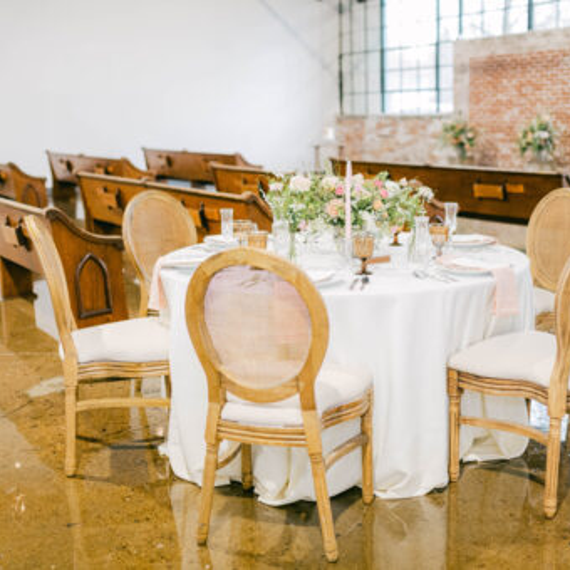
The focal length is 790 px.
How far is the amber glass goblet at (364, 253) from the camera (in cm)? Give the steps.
Endpoints: (363, 232), (363, 275)
True size ≈ 15.1 cm
Size in the image = 275 − 232 = 43 px
Distance from the camera = focal length × true size / size in the image = 790 × 15.1 / 43 = 277.4 cm
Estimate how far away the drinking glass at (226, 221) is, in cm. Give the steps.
Endpoints: (226, 208), (226, 237)
True size ≈ 12.2 cm
Size in the image = 237 − 208 = 29 px
Distance from the camera = focal length × true size / size in the image = 790 × 12.2 / 29 = 332.3 cm
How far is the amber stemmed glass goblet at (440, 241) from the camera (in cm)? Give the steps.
Endpoints: (433, 222), (441, 255)
True size ≈ 12.7 cm
Size in the image = √((441 − 433)² + (255 − 222)²) = 34 px
Distance from the camera = focal length × true size / size in the image = 790 × 12.7 / 34 = 295.1 cm
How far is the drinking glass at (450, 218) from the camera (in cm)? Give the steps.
Endpoints: (451, 202), (451, 235)
True size ≈ 13.5 cm
Size in the image = 235 − 202 = 33 px
Distance from the camera = focal length × true size / size in the image = 790 × 13.5 / 33 = 323.2 cm
